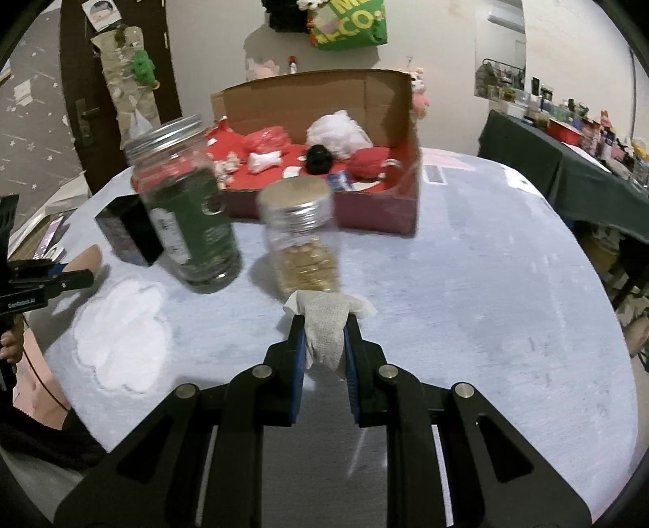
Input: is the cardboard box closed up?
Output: no, it's open and you can see the stuff inside.
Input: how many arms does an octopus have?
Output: eight
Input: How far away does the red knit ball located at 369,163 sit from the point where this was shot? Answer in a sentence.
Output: I'd say 10.8 in.
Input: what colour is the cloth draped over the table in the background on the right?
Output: dark green
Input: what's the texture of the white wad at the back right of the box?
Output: fluffy and bunched up
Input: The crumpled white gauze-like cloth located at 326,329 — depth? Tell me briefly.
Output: Roughly 4.3 in from the viewpoint.
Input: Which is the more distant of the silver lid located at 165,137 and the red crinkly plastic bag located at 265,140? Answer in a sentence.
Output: The red crinkly plastic bag lies farther out.
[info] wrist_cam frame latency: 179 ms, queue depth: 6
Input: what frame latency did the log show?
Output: 179 ms
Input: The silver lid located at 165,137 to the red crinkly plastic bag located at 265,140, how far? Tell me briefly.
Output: About 10.5 in.
